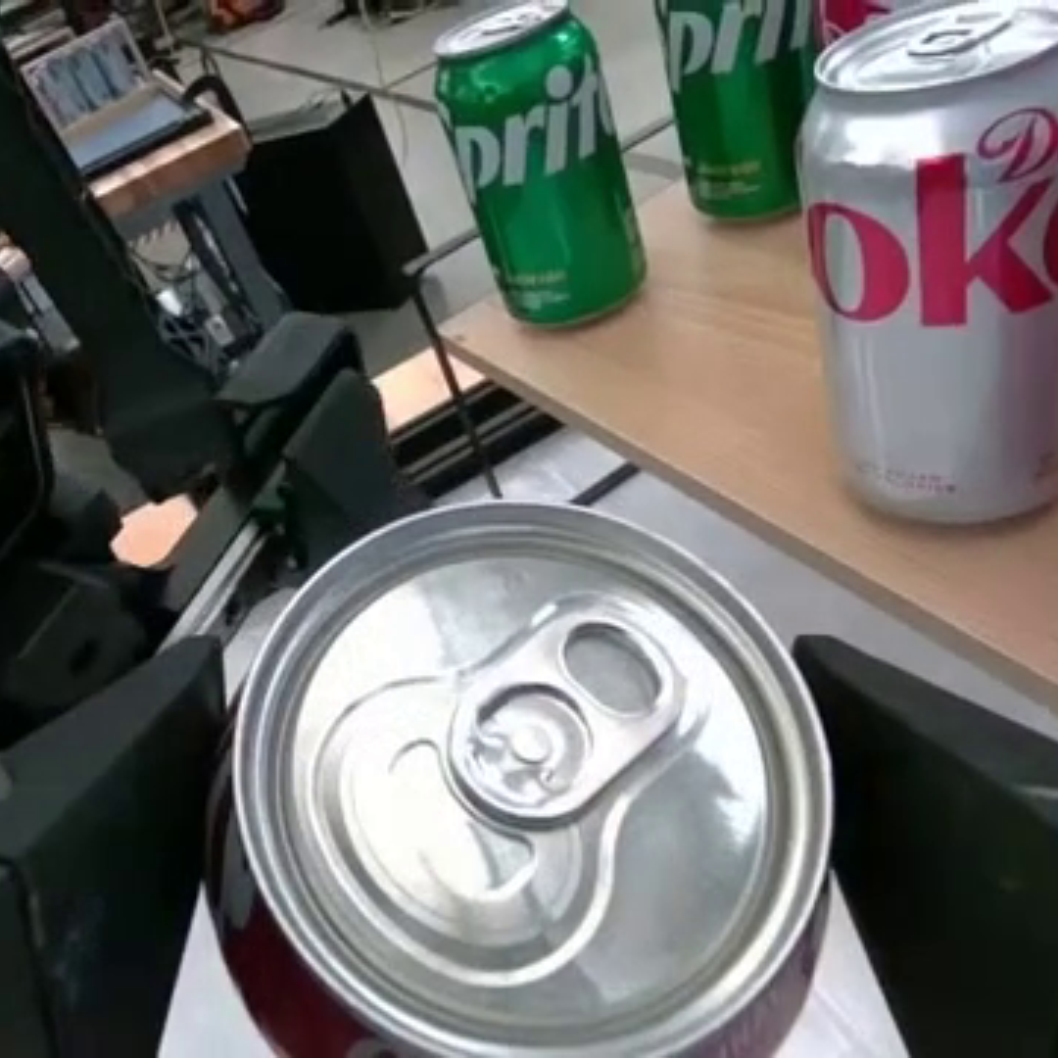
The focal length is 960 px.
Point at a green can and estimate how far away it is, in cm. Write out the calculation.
Pixel: (527, 113)
Edge pixels: (465, 186), (615, 141)
Size in pixels = sqrt((615 - 465)^2 + (186 - 141)^2) = 157 px
Actual size ≈ 6.1 cm
Distance = focal length * actual size / size in pixels = 960 * 6.1 / 157 = 37.3 cm
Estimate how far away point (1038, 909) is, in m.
0.067
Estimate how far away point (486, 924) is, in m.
0.079
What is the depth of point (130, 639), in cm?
16.2
